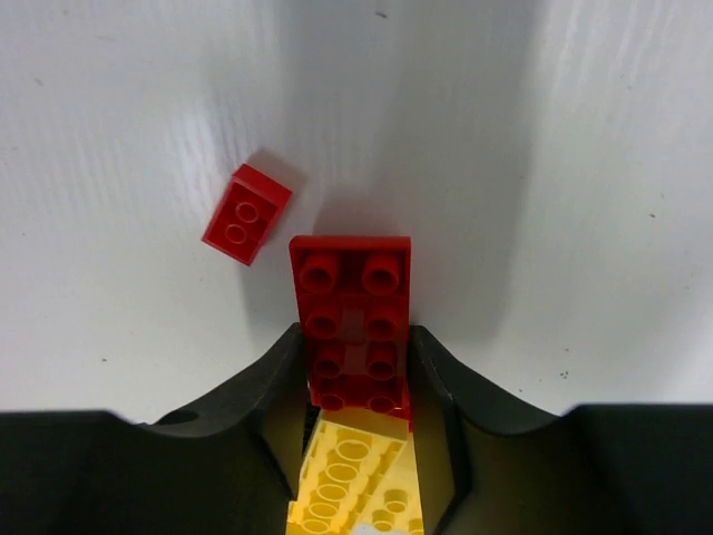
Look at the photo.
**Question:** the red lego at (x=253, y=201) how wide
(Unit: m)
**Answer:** 0.015 m, roughly.

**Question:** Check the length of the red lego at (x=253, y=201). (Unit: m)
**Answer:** Best guess, 0.026 m.

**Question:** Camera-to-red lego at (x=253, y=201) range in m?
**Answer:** The camera is 0.119 m from the red lego at (x=253, y=201).

